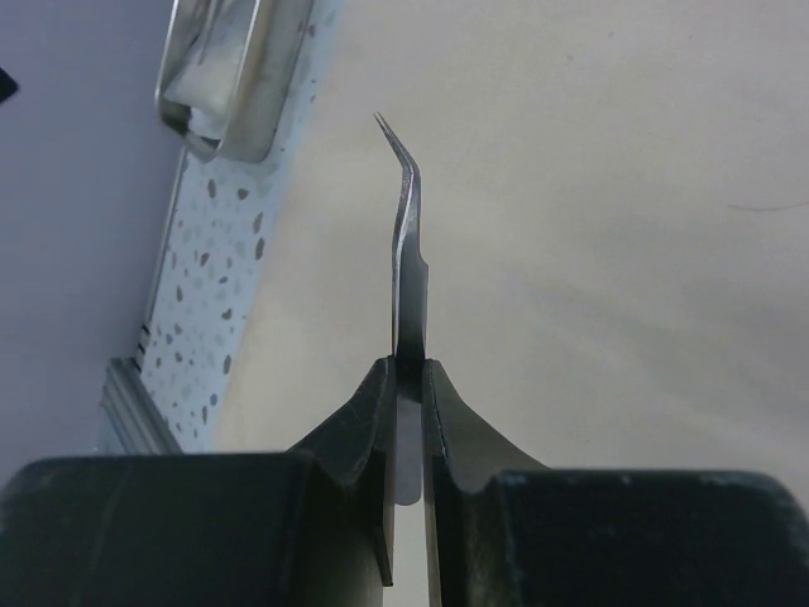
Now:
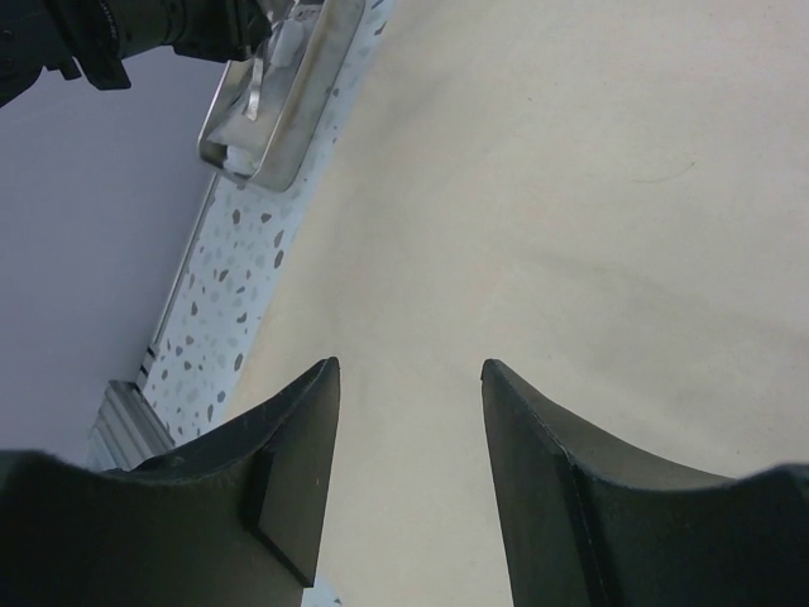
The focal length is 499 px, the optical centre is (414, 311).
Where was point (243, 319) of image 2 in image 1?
[228, 315]
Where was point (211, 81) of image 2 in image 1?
[168, 8]
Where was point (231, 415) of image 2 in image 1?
[225, 424]
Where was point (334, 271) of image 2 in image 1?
[320, 276]
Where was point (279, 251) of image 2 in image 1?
[260, 238]
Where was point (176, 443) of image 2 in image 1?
[176, 439]
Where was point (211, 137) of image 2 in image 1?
[168, 93]
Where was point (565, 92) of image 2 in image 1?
[627, 50]
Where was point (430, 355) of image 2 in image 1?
hidden
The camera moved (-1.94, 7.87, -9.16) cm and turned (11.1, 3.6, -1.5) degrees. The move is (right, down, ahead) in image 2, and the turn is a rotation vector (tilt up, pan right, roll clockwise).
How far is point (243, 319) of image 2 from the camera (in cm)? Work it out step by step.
Match in image 1: (228, 315)
Lens distortion: small
With the camera's turn undone = (228, 315) rotated by (-11.1, -3.6, 1.5) degrees = (186, 409)
Shift in y = 409 - 319 = 90 px
Pixels from centre = 409 - 311 = 98 px
Depth = (focal length × move down - pixels from centre × move ahead) / shift = (499 × 7.87 - 98 × (-9.16)) / 90 = (3927.13 - (-897.68)) / 90 = 4824.81 / 90 = 53.6 cm
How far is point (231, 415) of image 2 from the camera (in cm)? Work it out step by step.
Match in image 1: (225, 424)
Lens distortion: small
With the camera's turn undone = (225, 424) rotated by (-11.1, -3.6, 1.5) degrees = (169, 530)
Shift in y = 530 - 415 = 115 px
Pixels from centre = 530 - 311 = 219 px
Depth = (focal length × move down - pixels from centre × move ahead) / shift = (499 × 7.87 - 219 × (-9.16)) / 115 = (3927.13 - (-2006.04)) / 115 = 5933.17 / 115 = 51.6 cm
